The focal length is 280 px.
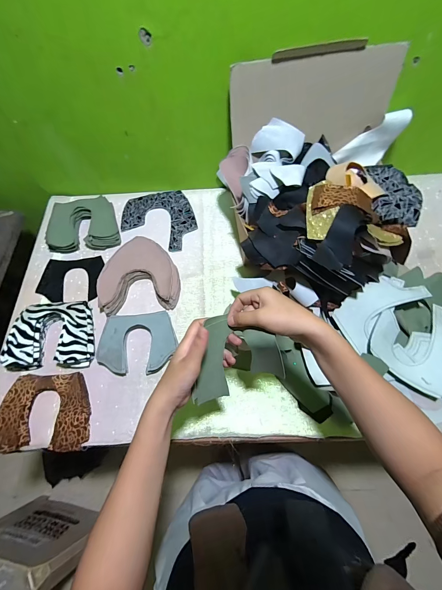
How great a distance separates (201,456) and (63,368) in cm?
77.5

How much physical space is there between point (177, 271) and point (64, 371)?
0.304 meters

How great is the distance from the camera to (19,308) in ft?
2.024

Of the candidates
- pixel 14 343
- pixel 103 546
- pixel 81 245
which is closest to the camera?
pixel 103 546

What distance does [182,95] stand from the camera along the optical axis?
0.541 m

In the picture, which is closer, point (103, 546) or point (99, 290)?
point (103, 546)

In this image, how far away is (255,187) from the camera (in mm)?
555

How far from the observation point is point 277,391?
0.536 metres

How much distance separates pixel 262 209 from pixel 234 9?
30.8cm

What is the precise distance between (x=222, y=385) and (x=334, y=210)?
0.355 m

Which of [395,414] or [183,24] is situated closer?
[395,414]

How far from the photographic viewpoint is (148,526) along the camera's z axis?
0.312 meters

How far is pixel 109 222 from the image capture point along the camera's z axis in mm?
675

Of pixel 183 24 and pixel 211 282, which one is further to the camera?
pixel 211 282

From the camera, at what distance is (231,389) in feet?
1.774

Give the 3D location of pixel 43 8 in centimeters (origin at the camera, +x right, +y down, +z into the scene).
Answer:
(-27.6, -44.5, 42.1)

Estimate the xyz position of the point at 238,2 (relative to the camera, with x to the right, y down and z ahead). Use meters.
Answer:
(0.027, -0.449, 0.418)

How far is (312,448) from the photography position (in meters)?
1.088

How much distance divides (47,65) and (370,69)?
0.582 metres

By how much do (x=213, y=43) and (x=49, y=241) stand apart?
522 millimetres

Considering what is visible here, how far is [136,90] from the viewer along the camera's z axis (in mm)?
528

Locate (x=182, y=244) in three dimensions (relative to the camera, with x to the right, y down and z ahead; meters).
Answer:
(-0.094, -0.124, 0.679)

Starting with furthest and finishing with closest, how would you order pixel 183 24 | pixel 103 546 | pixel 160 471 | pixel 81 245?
1. pixel 81 245
2. pixel 183 24
3. pixel 160 471
4. pixel 103 546
